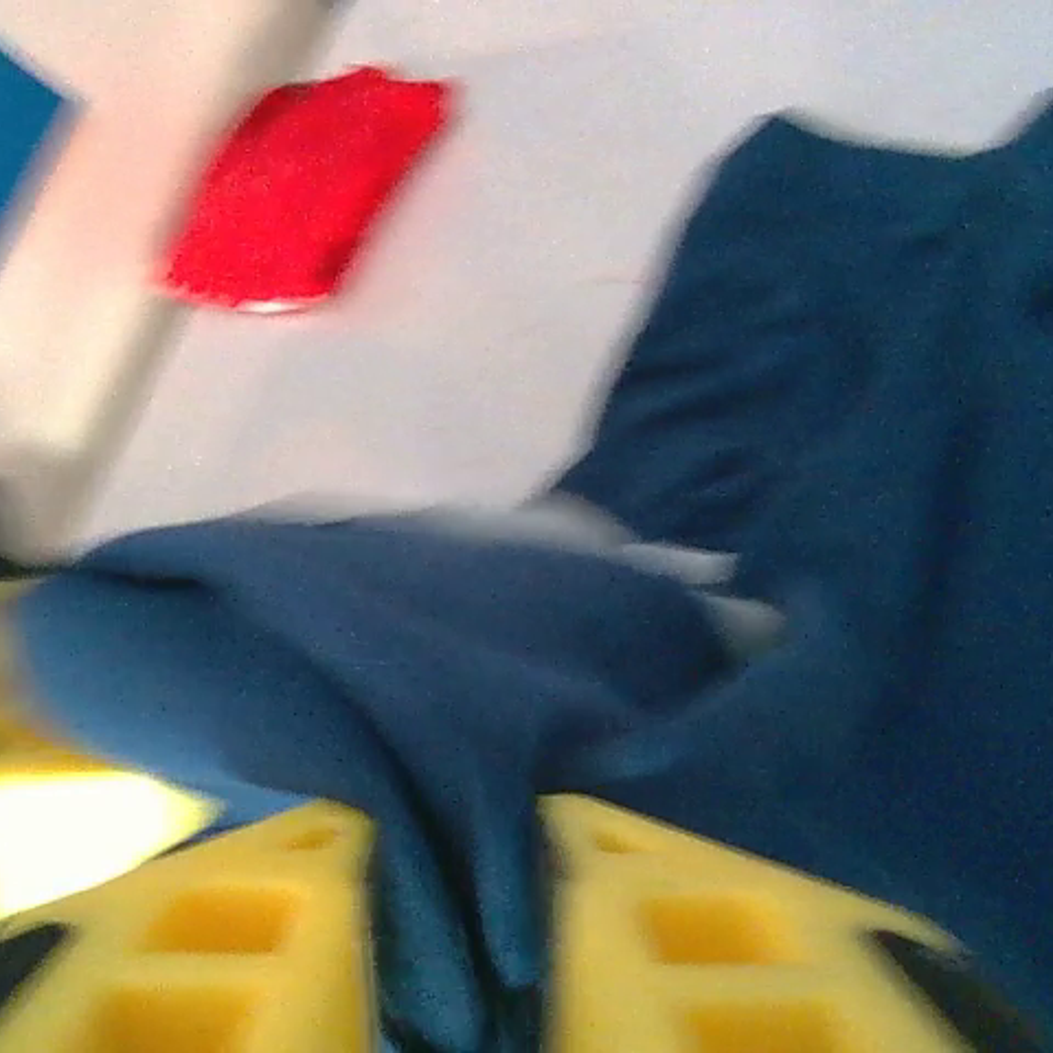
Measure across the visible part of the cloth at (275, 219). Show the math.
Actual size ≈ 19.8 cm
Edges: (220, 304), (377, 68)
Size in pixels = √((377 - 220)² + (304 - 68)²) = 283 px
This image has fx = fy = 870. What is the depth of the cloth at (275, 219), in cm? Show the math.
Depth = focal length · actual size / size in pixels = 870 · 19.8 / 283 = 60.9 cm
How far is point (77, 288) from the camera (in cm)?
70.8
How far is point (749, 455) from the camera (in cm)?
32.4
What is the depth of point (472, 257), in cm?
50.0
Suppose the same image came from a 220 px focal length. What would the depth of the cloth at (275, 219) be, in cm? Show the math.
Depth = focal length · actual size / size in pixels = 220 · 19.8 / 283 = 15.4 cm
